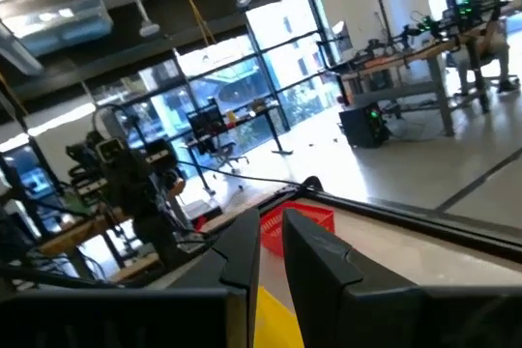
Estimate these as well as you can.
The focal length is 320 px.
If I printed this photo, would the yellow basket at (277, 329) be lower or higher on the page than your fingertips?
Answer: lower
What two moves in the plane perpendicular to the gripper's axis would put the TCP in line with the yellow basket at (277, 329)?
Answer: right by 3.0 cm, down by 27.3 cm
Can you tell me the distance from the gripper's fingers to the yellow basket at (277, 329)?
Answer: approx 34.5 cm
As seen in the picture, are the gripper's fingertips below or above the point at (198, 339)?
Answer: above
